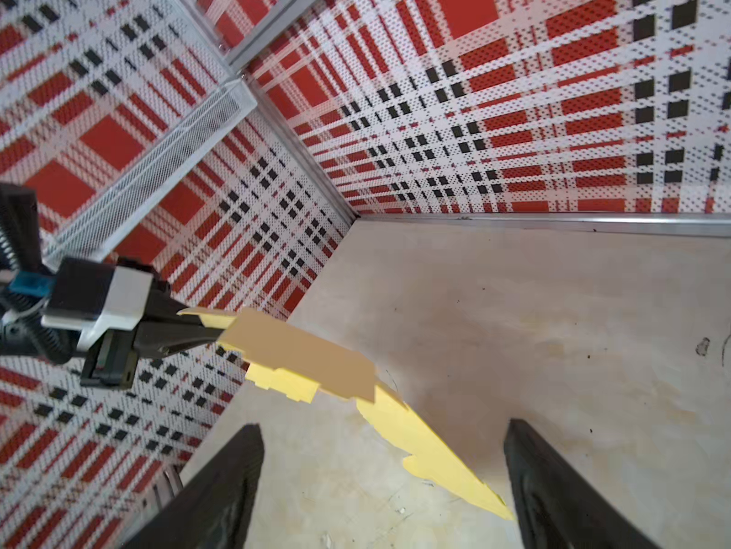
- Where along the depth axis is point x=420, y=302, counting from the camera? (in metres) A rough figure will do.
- 0.58 metres
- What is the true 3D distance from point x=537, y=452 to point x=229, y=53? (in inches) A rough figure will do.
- 32 inches
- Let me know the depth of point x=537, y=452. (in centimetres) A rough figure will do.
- 7 centimetres
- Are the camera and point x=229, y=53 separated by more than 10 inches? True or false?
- true
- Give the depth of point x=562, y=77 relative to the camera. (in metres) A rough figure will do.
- 0.38 metres
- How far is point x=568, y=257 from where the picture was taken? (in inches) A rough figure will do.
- 18 inches
